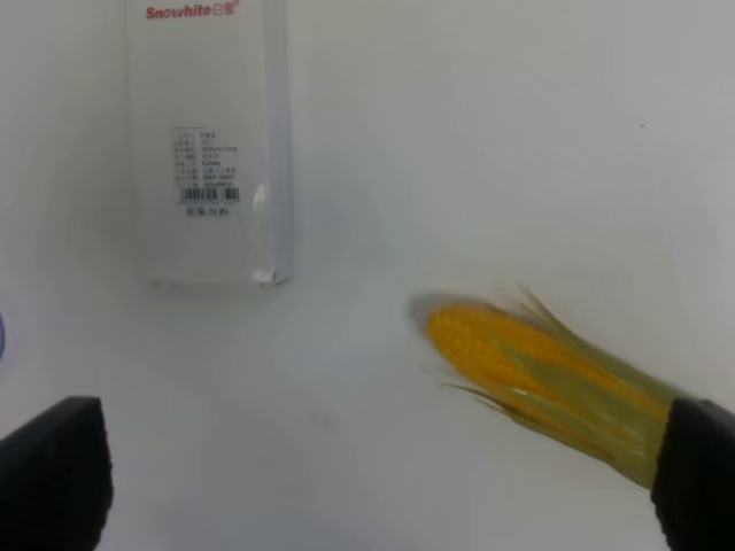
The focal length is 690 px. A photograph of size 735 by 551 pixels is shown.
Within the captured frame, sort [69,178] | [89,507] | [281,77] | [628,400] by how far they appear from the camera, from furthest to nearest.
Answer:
[69,178] → [281,77] → [628,400] → [89,507]

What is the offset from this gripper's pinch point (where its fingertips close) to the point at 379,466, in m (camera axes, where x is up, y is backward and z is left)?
(-0.073, -0.264, -0.003)

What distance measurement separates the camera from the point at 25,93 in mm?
398

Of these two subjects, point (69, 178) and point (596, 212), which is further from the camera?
point (69, 178)

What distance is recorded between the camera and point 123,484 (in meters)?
0.43

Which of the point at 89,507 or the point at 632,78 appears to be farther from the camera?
the point at 632,78

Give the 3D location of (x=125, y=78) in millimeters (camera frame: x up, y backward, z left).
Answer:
(110, -380, 130)

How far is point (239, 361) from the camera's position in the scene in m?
0.39

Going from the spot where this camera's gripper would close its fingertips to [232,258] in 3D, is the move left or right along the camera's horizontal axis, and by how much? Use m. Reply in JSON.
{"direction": "left", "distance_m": 0.072}

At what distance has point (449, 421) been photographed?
0.37 m

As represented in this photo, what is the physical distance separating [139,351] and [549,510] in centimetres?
24.5

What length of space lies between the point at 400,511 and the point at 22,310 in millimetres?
254

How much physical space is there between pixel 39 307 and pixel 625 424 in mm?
333

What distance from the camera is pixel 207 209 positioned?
35.1 centimetres

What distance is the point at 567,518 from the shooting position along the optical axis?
363 mm

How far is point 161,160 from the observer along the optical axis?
0.35 m

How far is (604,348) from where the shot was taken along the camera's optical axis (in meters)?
0.34

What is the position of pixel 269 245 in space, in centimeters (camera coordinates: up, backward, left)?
(1.8, -34.7, 4.8)

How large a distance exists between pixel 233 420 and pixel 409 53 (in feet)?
0.73

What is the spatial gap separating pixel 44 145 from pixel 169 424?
0.579 ft

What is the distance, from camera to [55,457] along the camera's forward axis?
0.10 meters

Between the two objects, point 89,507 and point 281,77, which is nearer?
point 89,507

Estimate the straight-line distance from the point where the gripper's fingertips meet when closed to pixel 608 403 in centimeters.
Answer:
21.7

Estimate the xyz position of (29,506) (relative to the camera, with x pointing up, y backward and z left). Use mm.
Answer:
(-31, -94, 45)

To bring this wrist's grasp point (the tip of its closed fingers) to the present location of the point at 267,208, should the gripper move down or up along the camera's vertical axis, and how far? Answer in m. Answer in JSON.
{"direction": "up", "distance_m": 0.066}

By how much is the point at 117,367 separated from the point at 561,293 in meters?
0.26

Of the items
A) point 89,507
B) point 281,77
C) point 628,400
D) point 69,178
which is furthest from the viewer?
point 69,178
